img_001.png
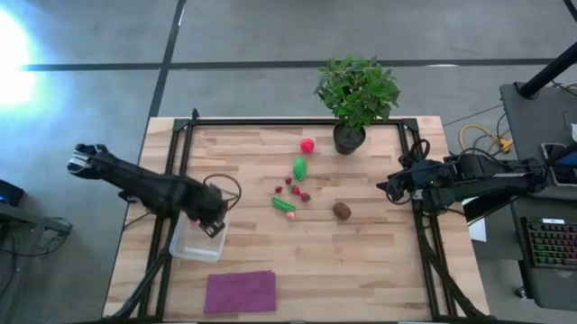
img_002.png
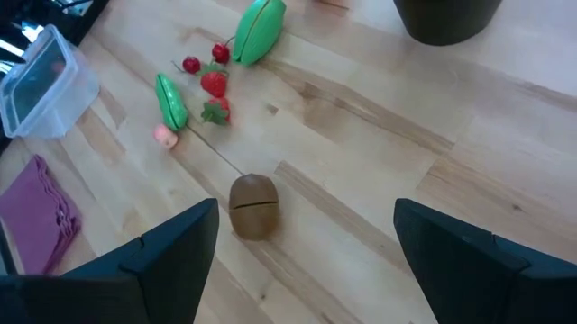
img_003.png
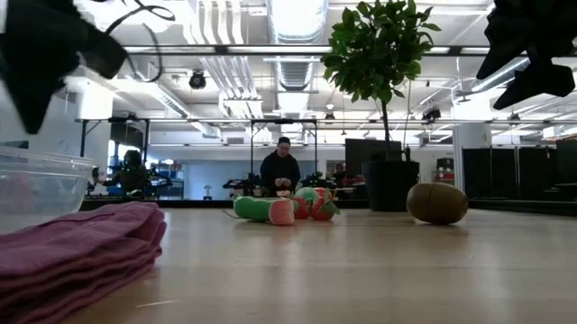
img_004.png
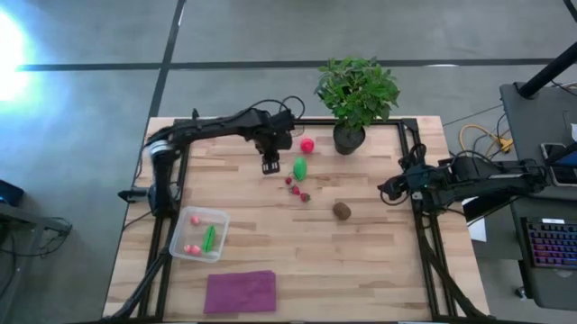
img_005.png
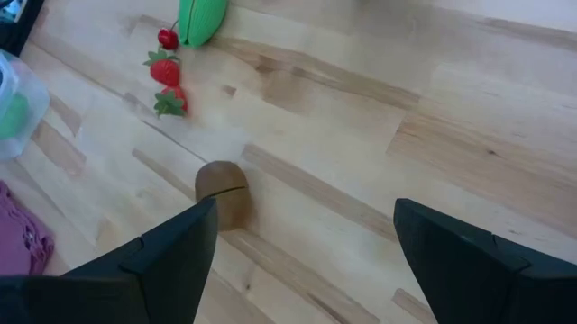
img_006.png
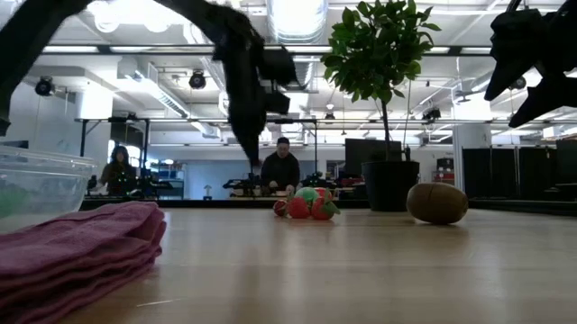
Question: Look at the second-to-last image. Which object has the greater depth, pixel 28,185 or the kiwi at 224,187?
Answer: pixel 28,185

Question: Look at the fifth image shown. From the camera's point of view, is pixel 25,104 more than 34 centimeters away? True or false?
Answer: true

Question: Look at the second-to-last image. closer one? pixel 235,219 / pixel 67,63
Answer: pixel 235,219

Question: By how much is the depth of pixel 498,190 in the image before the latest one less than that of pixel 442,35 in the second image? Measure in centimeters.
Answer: 6.0 centimeters

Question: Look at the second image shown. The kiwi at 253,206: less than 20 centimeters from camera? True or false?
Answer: false

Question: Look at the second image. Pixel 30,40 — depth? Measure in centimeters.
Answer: 54.9 centimeters

